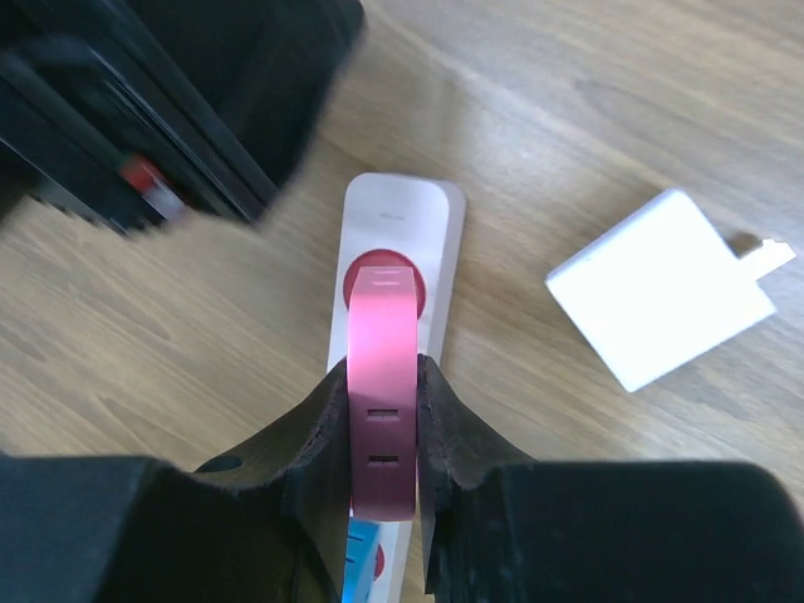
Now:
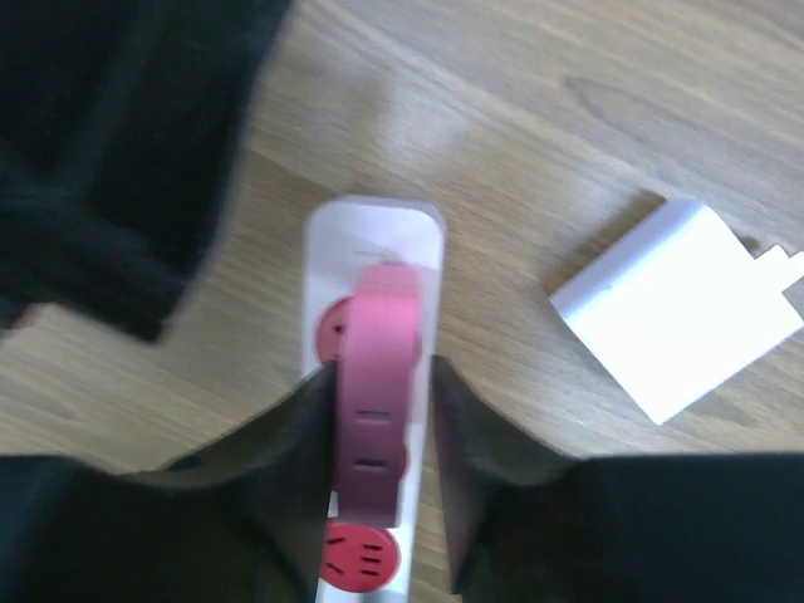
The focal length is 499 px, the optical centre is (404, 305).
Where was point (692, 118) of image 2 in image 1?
[693, 119]
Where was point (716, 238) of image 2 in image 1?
[688, 222]
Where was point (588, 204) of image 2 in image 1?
[592, 192]
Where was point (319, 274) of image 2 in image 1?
[353, 232]
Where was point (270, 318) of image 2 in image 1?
[320, 271]
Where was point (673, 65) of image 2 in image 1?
[676, 71]
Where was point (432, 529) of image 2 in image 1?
hidden
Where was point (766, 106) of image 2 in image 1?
[767, 109]
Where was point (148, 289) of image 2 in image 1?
moved
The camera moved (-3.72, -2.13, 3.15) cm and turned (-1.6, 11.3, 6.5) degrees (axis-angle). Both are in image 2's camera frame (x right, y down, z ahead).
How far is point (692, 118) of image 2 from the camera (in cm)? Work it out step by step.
In image 1: (693, 119)
Lens distortion: small
With the camera's turn undone = (693, 119) rotated by (1.6, -11.3, -6.5) degrees = (555, 95)
Parallax in x = 555 - 692 = -137 px
Pixels from centre = 555 - 404 = 151 px
Depth = (focal length * move right - pixels from centre * move ahead) / parallax = (499 * (-3.72) - 151 * 3.15) / (-137) = (-1856.28 - 475.65) / (-137) = -2331.93 / (-137) = 17.0 cm
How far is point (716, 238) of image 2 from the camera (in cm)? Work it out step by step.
In image 1: (688, 222)
Lens distortion: small
With the camera's turn undone = (688, 222) rotated by (1.6, -11.3, -6.5) degrees = (560, 191)
Parallax in x = 560 - 716 = -156 px
Pixels from centre = 560 - 404 = 156 px
Depth = (focal length * move right - pixels from centre * move ahead) / parallax = (499 * (-3.72) - 156 * 3.15) / (-156) = (-1856.28 - 491.4) / (-156) = -2347.68 / (-156) = 15.0 cm
